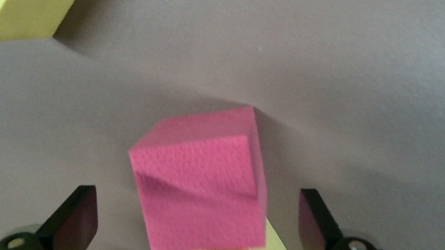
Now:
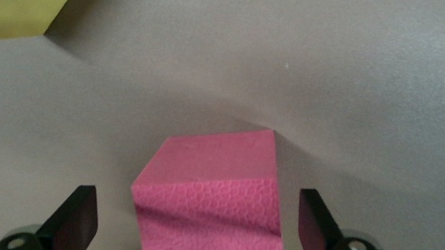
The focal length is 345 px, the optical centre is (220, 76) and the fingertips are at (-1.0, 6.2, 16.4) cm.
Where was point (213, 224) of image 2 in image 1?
[200, 187]
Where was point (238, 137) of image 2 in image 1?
[222, 113]
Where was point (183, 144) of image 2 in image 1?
[175, 121]
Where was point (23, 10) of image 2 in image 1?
[35, 14]
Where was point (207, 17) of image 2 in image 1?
[190, 12]
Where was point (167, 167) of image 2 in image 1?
[160, 136]
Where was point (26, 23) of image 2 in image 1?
[38, 25]
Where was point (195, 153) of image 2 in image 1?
[184, 126]
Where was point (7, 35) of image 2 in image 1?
[23, 35]
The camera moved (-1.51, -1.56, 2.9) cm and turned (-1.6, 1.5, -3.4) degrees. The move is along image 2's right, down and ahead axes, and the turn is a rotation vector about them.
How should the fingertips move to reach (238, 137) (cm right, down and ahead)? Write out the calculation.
Match in image 1: (222, 113)
Lens distortion: small
Corrected for the turn = (222, 113) rotated by (1.6, -1.5, 3.4) degrees = (211, 103)
Parallax in y = 103 - 137 = -34 px
Pixels from centre = 103 - 76 = 27 px
Depth = (focal length * move down - pixels from centre * move ahead) / parallax = (345 * (-1.56) - 27 * 2.9) / (-34) = (-538.2 - 78.3) / (-34) = -616.5 / (-34) = 18.1 cm
Right of the camera = (x - centre x) * depth / focal length = (238 - 220) * 18.1 / 345 = 0.9 cm
Down from the camera = (y - centre y) * depth / focal length = (137 - 76) * 18.1 / 345 = 3.2 cm
From the fingertips = (right, down, depth) - fingertips = (0.9, 3.2, 18.1) - (-1.0, 6.2, 16.4) = (1.9, -3.0, 1.7) cm
Between the fingers? no
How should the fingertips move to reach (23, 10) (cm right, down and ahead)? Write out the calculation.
Match in image 1: (35, 14)
Lens distortion: small
Corrected for the turn = (35, 14) rotated by (1.6, -1.5, 3.4) degrees = (26, -8)
Parallax in y = -8 - 10 = -18 px
Pixels from centre = -8 - 76 = -84 px
Depth = (focal length * move down - pixels from centre * move ahead) / parallax = (345 * (-1.56) - (-84) * 2.9) / (-18) = (-538.2 - (-243.6)) / (-18) = -294.6 / (-18) = 16.4 cm
Right of the camera = (x - centre x) * depth / focal length = (23 - 220) * 16.4 / 345 = -9.4 cm
Down from the camera = (y - centre y) * depth / focal length = (10 - 76) * 16.4 / 345 = -3.1 cm
From the fingertips = (right, down, depth) - fingertips = (-9.4, -3.1, 16.4) - (-1.0, 6.2, 16.4) = (-8.4, -9.3, 0.0) cm
Between the fingers? no
